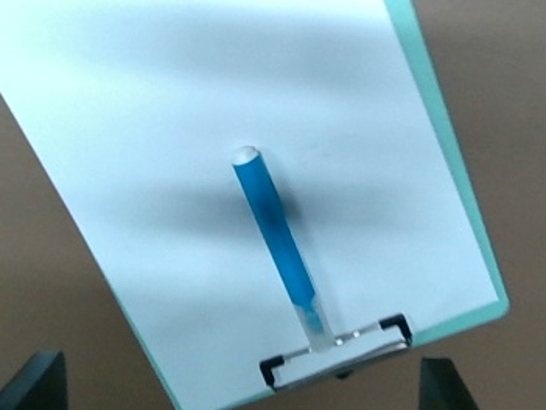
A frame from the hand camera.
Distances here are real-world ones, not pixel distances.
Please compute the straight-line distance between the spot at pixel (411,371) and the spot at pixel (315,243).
About 11.1 centimeters
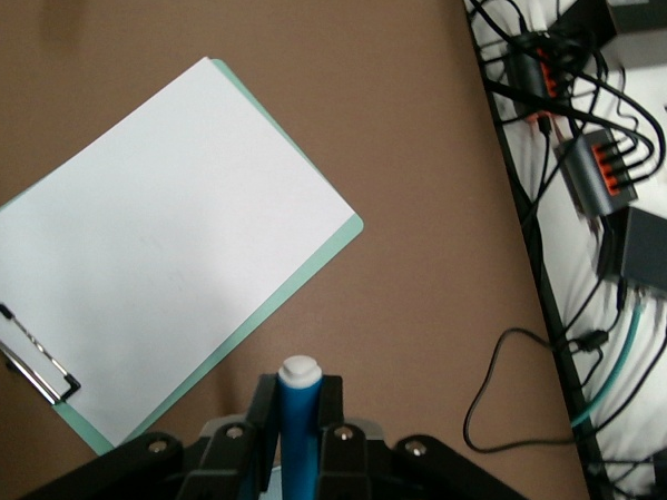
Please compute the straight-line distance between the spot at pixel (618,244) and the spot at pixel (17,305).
About 59.2 centimeters
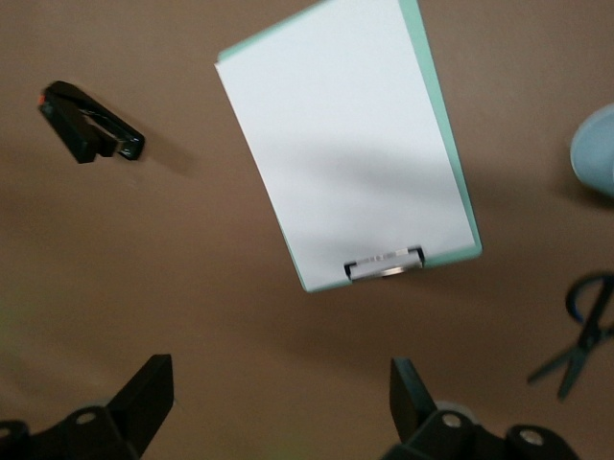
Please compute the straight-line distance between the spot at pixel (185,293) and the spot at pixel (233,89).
About 29.8 centimeters
